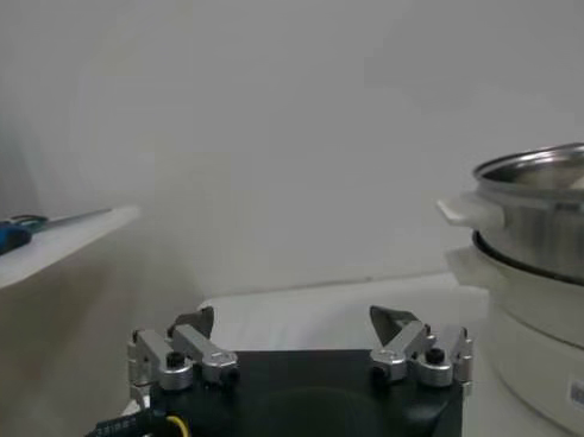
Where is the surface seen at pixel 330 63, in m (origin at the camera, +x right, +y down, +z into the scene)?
(0.064, -0.262, 0.665)

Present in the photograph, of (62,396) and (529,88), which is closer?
(529,88)

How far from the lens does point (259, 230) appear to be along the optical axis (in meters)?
0.739

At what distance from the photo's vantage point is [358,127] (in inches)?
26.91

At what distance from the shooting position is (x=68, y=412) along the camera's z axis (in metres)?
0.873

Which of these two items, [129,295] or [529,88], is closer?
[529,88]

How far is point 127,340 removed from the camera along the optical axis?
0.816 meters

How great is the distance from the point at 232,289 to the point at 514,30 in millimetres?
654

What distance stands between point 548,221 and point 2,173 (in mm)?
909

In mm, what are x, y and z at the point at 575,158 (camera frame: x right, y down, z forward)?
(331, -70, 470)

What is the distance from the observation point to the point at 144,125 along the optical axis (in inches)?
28.12

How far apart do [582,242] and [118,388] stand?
89.3 centimetres

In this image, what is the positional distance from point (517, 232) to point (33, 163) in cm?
82.5

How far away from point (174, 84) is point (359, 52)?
0.329m

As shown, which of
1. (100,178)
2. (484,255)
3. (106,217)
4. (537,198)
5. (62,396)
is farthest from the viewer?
(62,396)

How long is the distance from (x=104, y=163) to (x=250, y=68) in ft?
1.097

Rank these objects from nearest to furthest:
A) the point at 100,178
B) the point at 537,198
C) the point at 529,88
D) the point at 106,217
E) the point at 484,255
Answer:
1. the point at 537,198
2. the point at 484,255
3. the point at 106,217
4. the point at 529,88
5. the point at 100,178

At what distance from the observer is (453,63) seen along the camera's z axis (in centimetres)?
64.9

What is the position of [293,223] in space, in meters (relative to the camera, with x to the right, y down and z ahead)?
(0.001, 0.010, 0.731)

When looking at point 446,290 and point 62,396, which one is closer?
point 446,290

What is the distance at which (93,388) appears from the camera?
2.793ft

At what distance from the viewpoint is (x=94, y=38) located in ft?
2.262

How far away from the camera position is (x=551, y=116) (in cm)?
65.4
